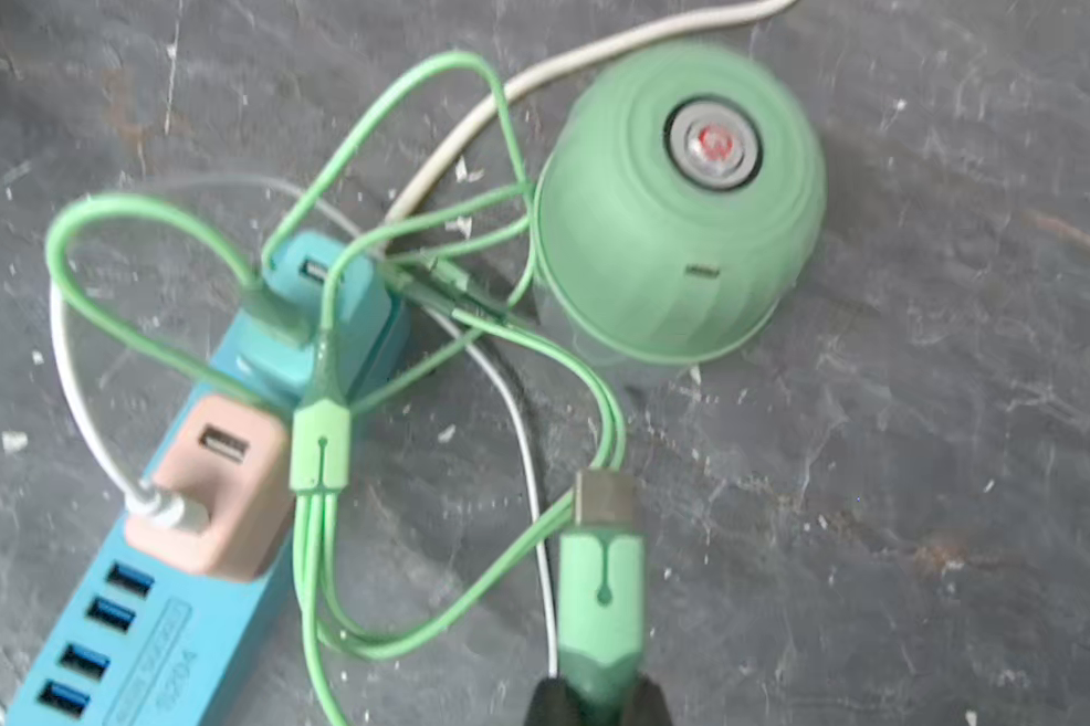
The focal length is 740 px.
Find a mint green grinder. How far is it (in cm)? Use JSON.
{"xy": [683, 181], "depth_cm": 20.1}
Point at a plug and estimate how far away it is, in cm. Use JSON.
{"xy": [226, 458], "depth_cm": 19.1}
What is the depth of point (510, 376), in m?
0.289
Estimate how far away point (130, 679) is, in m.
0.209
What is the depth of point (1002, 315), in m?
0.340
